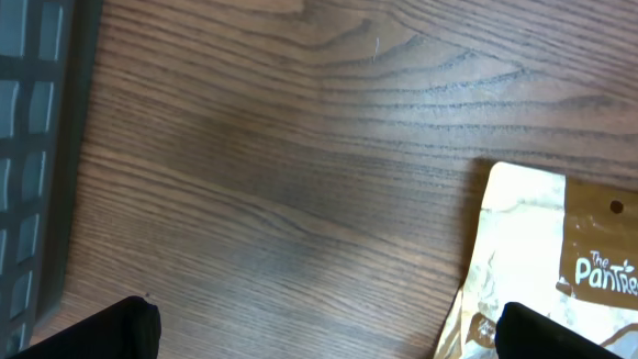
The off-center distance of the packet at 572,257 from the gripper centerline is 13.4 cm right.
